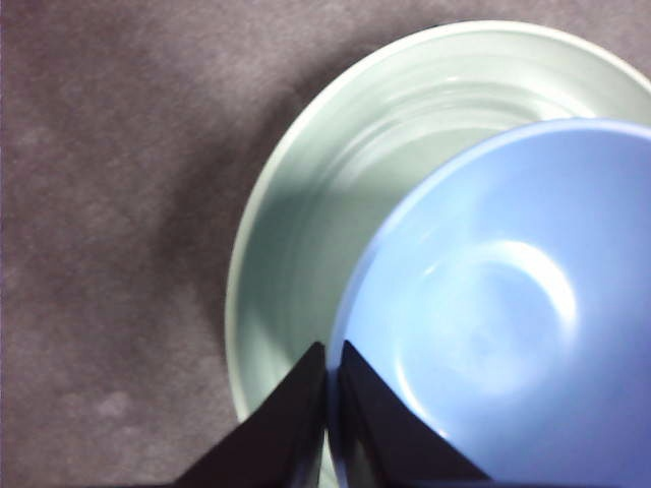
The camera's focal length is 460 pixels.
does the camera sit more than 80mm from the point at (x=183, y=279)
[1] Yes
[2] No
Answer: [1] Yes
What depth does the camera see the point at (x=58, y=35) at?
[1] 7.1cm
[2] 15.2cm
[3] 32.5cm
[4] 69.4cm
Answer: [2] 15.2cm
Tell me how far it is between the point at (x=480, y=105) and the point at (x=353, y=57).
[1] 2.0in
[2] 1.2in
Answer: [1] 2.0in
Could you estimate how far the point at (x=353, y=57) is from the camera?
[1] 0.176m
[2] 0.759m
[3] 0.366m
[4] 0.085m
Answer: [1] 0.176m
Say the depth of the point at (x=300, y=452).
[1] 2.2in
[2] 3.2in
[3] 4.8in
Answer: [2] 3.2in
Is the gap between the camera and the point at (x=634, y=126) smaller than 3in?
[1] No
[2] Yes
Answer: [1] No
